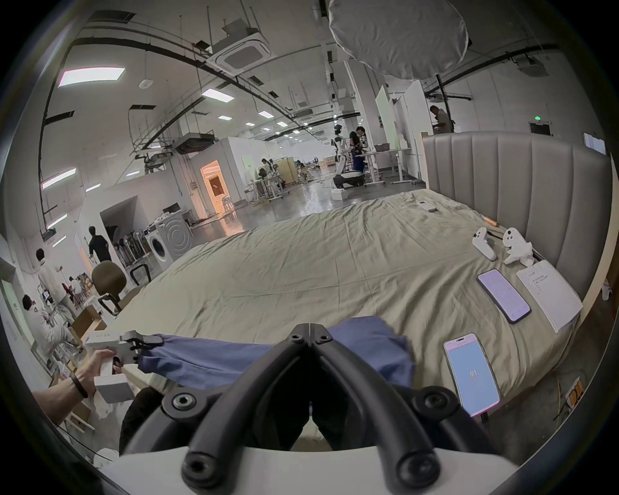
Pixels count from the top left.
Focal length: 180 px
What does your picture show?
It shows my black gripper in front of a bed with blue fabric, phones and white controllers on it, in a large workshop-like room.

closer to camera: the white remote at <426, 205> or the spot at <307, 167>?
Between the white remote at <426, 205> and the spot at <307, 167>, the one that comes first in depth is the white remote at <426, 205>.

What's the distance to the spot at <348, 103> from the camera position, in metres?
The z-distance from the camera to the spot at <348, 103> is 5.80 m.

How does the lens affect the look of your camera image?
It's a wide fisheye view with curved lines and dark, rounded corners.

Determine the distance from the spot at <307, 167> to the white remote at <426, 205>. Use metres.
Measured point to point, the spot at <307, 167> and the white remote at <426, 205> are 6.97 m apart.

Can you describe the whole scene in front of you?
I see a bed with a greenish-beige sheet and a padded grey headboard, with a blue piece of clothing or fabric near my gripper and two phones, white controllers and a white sheet or booklet on the right. A person's hand at the left holds a white and grey device near the end of the blue fabric. Behind the bed is a large, bright indoor space with people, equipment, a front-loading washing machine and an office chair.

